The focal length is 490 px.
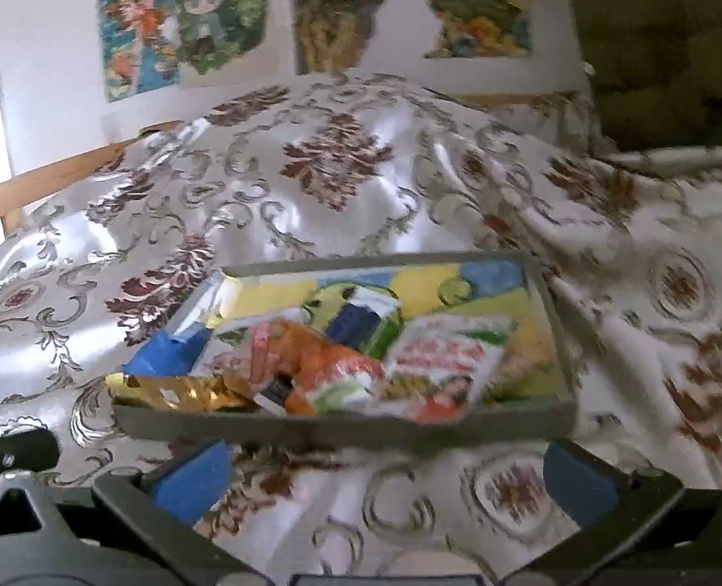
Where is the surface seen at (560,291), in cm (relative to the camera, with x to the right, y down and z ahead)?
(18.6, -0.3, 43.4)

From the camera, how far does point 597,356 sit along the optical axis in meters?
0.354

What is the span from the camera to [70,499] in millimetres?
70

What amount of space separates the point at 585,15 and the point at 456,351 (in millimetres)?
680

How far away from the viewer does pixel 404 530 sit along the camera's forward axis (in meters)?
0.254

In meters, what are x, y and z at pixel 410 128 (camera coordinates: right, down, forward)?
(0.069, -0.239, 0.685)

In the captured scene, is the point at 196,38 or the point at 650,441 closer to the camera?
the point at 650,441

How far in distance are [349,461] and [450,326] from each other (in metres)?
0.149

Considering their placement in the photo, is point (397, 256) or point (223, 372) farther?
point (397, 256)

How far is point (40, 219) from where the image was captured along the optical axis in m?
0.688

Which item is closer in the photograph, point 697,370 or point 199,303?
point 697,370

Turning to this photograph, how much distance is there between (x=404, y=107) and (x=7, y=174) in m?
1.427

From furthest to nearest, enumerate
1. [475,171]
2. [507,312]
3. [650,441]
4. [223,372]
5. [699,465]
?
[475,171], [507,312], [223,372], [650,441], [699,465]

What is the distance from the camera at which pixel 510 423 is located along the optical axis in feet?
0.986

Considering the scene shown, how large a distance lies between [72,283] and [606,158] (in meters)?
0.794

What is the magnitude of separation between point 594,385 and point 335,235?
1.205ft

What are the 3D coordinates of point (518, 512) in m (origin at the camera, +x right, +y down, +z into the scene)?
(0.086, 0.120, 0.241)

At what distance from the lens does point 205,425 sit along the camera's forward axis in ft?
1.126

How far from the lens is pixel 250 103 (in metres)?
0.864

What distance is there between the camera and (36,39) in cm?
112.8

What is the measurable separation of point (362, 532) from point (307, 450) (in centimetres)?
9.0

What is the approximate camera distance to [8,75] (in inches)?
46.75

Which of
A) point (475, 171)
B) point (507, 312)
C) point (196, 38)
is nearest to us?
point (507, 312)
